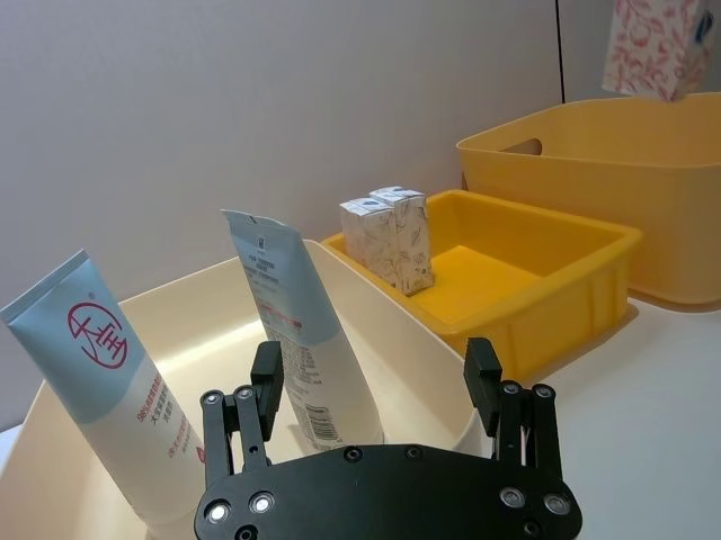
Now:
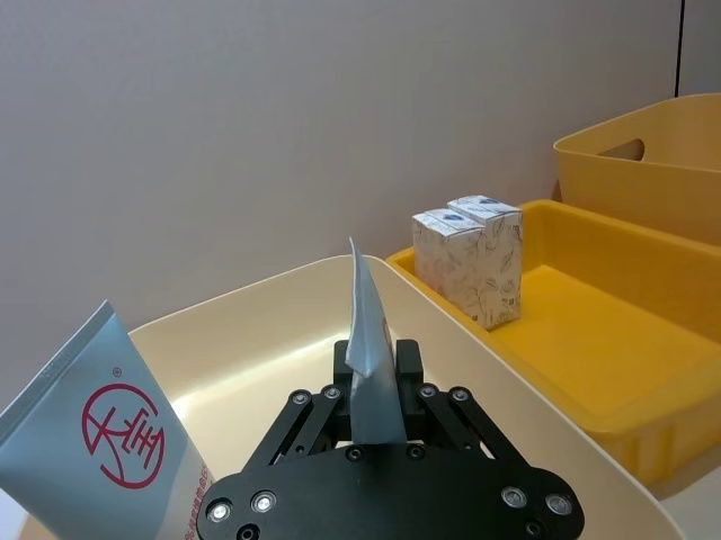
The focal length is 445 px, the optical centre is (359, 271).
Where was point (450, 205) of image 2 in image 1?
[371, 194]
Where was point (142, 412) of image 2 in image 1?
[110, 325]
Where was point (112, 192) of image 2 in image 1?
[84, 191]
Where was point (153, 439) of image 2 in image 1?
[119, 344]
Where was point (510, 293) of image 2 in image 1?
[422, 263]
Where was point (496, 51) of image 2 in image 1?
[404, 68]
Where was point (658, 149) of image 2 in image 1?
[553, 145]
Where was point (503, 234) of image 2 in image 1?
[410, 214]
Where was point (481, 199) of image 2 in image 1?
[395, 188]
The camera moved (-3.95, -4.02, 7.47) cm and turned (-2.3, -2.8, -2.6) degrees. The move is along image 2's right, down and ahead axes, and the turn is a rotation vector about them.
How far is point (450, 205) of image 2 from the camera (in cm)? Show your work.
Match in image 1: (371, 194)
Lens distortion: small
Corrected for the turn = (371, 194) rotated by (2.3, 2.8, 2.6) degrees = (397, 176)
Parallax in x = 397 - 450 = -53 px
Pixels from centre = 397 - 359 = 38 px
Depth = (focal length · move right - pixels from centre · move ahead) / parallax = (445 · (-3.95) - 38 · 7.47) / (-53) = (-1757.75 - 283.86) / (-53) = -2041.61 / (-53) = 38.5 cm
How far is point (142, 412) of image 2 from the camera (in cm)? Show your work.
Match in image 1: (110, 325)
Lens distortion: small
Corrected for the turn = (110, 325) rotated by (2.3, 2.8, 2.6) degrees = (137, 295)
Parallax in y = 295 - 412 = -117 px
Pixels from centre = 295 - 271 = 24 px
Depth = (focal length · move down - pixels from centre · move ahead) / parallax = (445 · (-4.02) - 24 · 7.47) / (-117) = (-1788.9 - 179.28) / (-117) = -1968.18 / (-117) = 16.8 cm
